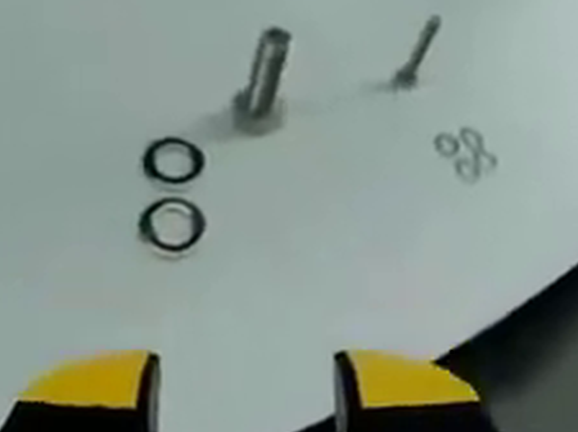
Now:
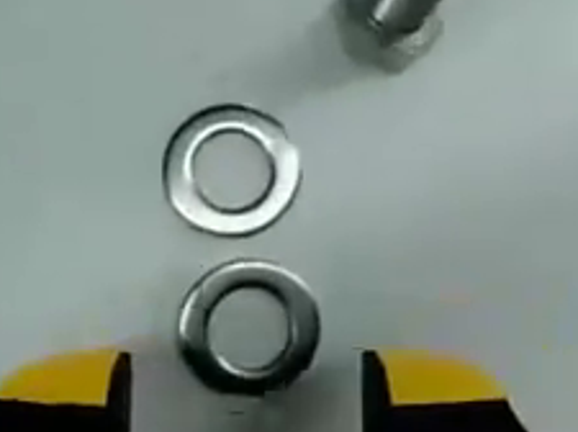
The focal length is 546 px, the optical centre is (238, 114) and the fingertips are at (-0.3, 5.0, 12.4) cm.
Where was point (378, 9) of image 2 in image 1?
[251, 104]
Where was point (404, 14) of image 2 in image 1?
[260, 104]
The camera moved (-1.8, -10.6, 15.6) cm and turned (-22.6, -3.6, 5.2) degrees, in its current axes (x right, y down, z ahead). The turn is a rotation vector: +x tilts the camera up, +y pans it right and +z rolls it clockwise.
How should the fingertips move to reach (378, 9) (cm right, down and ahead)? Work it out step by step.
In image 1: (251, 104)
Lens distortion: small
Corrected for the turn = (251, 104) rotated by (22.6, 3.6, -5.2) degrees = (277, -128)
Disparity in y = -128 - 9 = -137 px
Pixels from centre = -128 - 114 = -242 px
Depth = (focal length × move down - pixels from centre × move ahead) / disparity = (546 × (-10.6) - (-242) × 15.6) / (-137) = (-5787.6 - (-3775.2)) / (-137) = -2012.4 / (-137) = 14.7 cm
Right of the camera = (x - centre x) × depth / focal length = (378 - 238) × 14.7 / 546 = 3.8 cm
Down from the camera = (y - centre y) × depth / focal length = (9 - 114) × 14.7 / 546 = -2.8 cm
From the fingertips = (right, down, depth) - fingertips = (3.8, -2.8, 14.7) - (-0.3, 5.0, 12.4) = (4.1, -7.8, 2.3) cm
Between the fingers? no
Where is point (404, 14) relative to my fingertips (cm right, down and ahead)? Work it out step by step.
In image 1: (260, 104)
Lens distortion: small
Corrected for the turn = (260, 104) rotated by (22.6, 3.6, -5.2) degrees = (287, -129)
Disparity in y = -129 - 14 = -143 px
Pixels from centre = -129 - 114 = -243 px
Depth = (focal length × move down - pixels from centre × move ahead) / disparity = (546 × (-10.6) - (-243) × 15.6) / (-143) = (-5787.6 - (-3790.8)) / (-143) = -1996.8 / (-143) = 14.0 cm
Right of the camera ≈ 4.4 cm
Down from the camera ≈ -2.7 cm
From the fingertips = (right, down, depth) - fingertips = (4.4, -2.7, 14.0) - (-0.3, 5.0, 12.4) = (4.7, -7.7, 1.6) cm
Between the fingers? no
